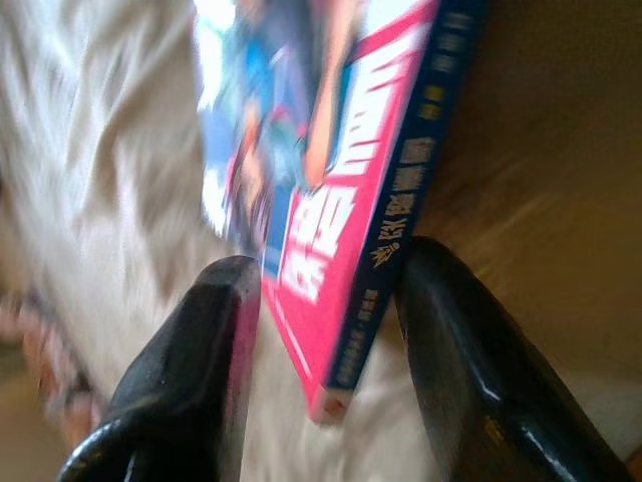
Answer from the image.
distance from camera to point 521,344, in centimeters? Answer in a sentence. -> Point 521,344 lies at roughly 6.3 centimeters from the camera.
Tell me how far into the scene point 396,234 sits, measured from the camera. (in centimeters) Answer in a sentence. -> Seen from the camera, point 396,234 lies at a depth of 8.5 centimeters.
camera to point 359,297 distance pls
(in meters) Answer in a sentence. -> The camera sees point 359,297 at a depth of 0.095 meters.
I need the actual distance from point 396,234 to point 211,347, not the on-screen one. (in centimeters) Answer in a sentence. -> The vector from point 396,234 to point 211,347 has a length of 4.4 centimeters.
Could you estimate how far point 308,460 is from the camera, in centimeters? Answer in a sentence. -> From where the picture was taken, point 308,460 is about 20.0 centimeters away.
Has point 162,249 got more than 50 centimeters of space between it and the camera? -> No.
